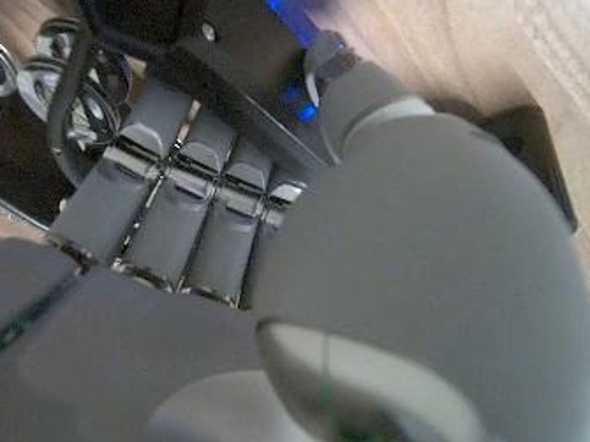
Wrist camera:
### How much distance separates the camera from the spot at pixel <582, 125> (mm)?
171mm

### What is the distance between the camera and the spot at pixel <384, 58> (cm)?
15.4cm

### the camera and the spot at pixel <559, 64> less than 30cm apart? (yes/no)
yes

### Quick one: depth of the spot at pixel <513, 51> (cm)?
14.5cm

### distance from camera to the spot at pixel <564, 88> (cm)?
15.6cm

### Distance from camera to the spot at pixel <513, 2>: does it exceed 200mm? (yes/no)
no

